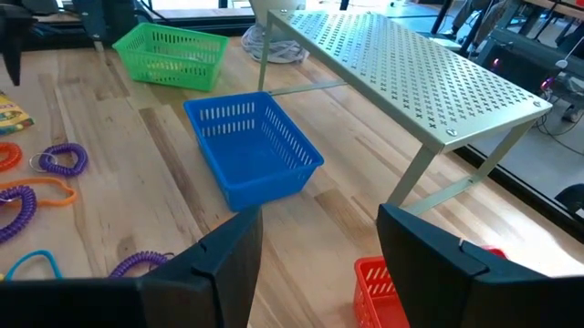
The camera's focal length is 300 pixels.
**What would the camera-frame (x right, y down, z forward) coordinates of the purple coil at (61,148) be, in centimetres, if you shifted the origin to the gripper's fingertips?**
(-28.4, -3.5, 22.8)

